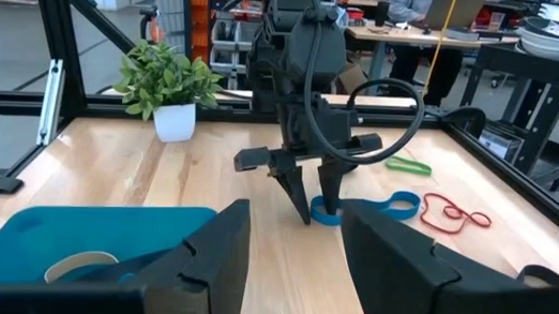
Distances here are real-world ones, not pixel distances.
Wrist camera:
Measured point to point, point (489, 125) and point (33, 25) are 497.9 cm apart.
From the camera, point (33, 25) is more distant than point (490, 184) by 359.4 cm.
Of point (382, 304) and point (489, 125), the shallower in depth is point (382, 304).
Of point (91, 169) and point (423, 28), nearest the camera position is point (91, 169).
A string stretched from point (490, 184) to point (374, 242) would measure 54.6 cm.
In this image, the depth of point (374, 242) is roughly 8.4 cm.
